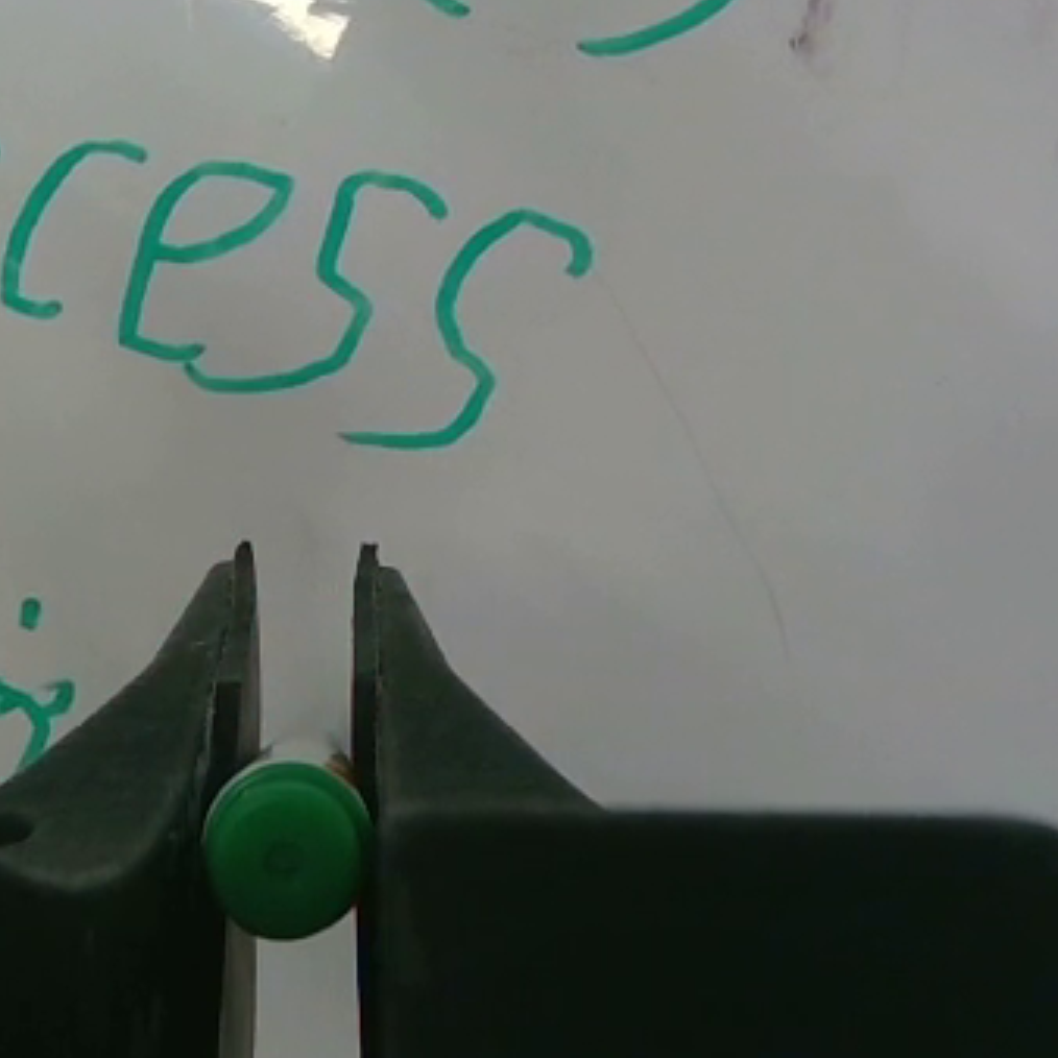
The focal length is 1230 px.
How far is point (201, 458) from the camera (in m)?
0.191
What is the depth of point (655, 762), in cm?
20.6
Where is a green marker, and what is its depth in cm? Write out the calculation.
Location: (286, 843)
Edges: (209, 868), (366, 815)
Span in the image = sqrt((366 - 209)^2 + (868 - 815)^2) = 166 px
Real span: about 1.1 cm
Distance = focal length * real span / span in the image = 1230 * 1.1 / 166 = 8.2 cm
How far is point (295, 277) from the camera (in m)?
0.181
